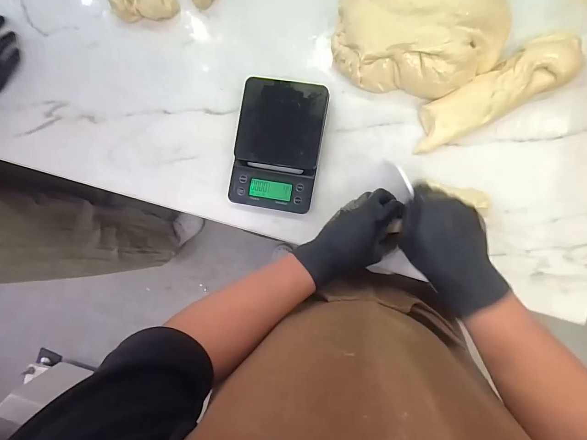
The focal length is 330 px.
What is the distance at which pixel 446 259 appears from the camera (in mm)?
347

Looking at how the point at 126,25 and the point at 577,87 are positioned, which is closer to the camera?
the point at 577,87

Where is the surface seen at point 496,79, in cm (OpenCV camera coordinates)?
(28.3, -19.5, 46.4)

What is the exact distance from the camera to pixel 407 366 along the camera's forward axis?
272 mm

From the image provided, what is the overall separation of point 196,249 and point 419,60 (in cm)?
128.3

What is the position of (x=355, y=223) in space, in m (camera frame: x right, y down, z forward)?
(0.083, 0.005, 0.442)

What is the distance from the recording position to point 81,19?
0.597 metres

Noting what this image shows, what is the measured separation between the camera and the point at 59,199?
34.93 inches

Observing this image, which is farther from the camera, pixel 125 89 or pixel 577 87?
pixel 125 89

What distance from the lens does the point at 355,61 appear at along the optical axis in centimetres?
49.1

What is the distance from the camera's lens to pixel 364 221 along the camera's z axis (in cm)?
43.7

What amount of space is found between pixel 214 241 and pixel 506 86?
1.262 m

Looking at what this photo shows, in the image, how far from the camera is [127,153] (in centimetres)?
56.8

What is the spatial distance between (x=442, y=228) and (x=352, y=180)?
19.1 cm

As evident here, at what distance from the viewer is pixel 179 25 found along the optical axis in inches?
22.00

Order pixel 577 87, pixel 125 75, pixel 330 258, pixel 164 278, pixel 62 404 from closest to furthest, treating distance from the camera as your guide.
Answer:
pixel 62 404 → pixel 330 258 → pixel 577 87 → pixel 125 75 → pixel 164 278

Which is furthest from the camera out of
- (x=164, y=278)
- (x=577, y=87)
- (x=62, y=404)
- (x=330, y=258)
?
(x=164, y=278)

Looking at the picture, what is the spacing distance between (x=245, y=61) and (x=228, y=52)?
0.098 feet

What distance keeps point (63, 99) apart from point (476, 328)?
699 millimetres

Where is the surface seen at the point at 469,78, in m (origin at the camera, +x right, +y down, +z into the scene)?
(0.251, -0.201, 0.476)

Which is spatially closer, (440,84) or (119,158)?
(440,84)

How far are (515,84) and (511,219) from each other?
0.623 feet

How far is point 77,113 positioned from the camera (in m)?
0.586
